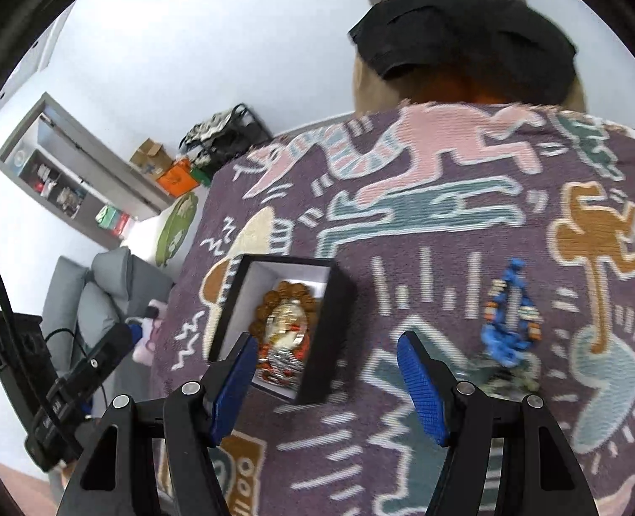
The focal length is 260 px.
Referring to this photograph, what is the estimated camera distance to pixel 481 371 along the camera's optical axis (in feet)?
0.53

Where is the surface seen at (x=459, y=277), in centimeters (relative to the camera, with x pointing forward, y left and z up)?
(20.5, -12.6, -1.6)

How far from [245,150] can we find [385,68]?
1.56 metres

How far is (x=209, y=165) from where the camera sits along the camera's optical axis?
6.252ft

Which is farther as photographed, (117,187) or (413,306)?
(117,187)

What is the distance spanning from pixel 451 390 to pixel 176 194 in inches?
112.64

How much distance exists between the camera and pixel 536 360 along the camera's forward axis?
0.14m

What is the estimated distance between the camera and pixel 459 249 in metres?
0.22

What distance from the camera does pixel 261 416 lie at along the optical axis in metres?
0.23

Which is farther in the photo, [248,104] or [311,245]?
[248,104]

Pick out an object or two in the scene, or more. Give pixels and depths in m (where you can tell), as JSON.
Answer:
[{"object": "blue beaded necklace", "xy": [510, 318]}, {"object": "jewelry", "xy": [283, 339], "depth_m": 0.245}]

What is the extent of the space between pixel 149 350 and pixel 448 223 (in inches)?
62.87

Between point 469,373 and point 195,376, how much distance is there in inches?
12.42

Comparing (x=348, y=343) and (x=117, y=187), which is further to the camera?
(x=117, y=187)

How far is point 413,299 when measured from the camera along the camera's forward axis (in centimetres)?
21.7

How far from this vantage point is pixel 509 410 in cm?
5.7

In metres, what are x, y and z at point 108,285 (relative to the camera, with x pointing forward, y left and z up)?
(1.233, 1.332, -0.149)

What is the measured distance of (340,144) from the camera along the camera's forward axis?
352 mm
